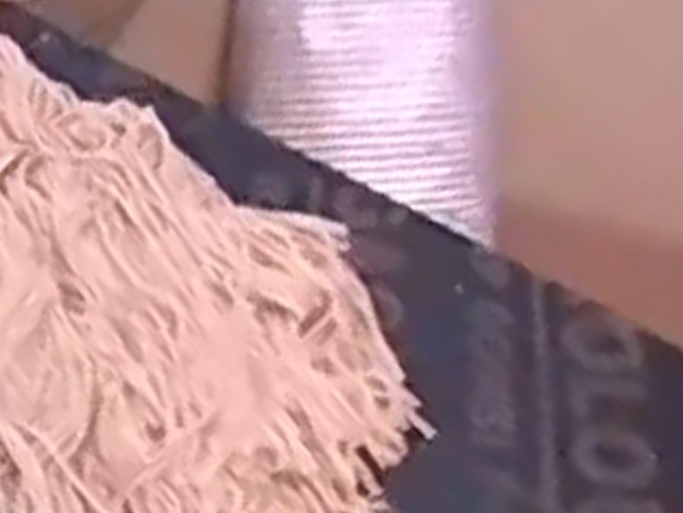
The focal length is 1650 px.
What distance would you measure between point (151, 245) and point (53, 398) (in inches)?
2.76

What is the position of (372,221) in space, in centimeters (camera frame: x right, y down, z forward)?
(1.1, -1.3, 63.0)

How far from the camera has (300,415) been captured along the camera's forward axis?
51.8 cm

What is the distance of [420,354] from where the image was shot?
57.9cm

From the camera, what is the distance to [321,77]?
45.65 inches

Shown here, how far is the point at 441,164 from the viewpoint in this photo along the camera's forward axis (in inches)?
45.74

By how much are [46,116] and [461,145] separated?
0.609 m

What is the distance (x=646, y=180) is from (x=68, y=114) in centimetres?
77.9

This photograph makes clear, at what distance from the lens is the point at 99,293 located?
1.740 feet

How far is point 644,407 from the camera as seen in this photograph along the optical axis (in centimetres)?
57.2

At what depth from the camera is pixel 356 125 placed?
1.169m

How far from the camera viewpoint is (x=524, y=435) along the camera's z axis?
555 millimetres

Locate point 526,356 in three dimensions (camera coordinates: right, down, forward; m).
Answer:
(0.063, 0.035, 0.591)

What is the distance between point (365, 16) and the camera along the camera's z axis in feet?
3.720

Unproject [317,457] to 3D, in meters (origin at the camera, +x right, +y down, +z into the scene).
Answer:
(-0.008, 0.061, 0.510)
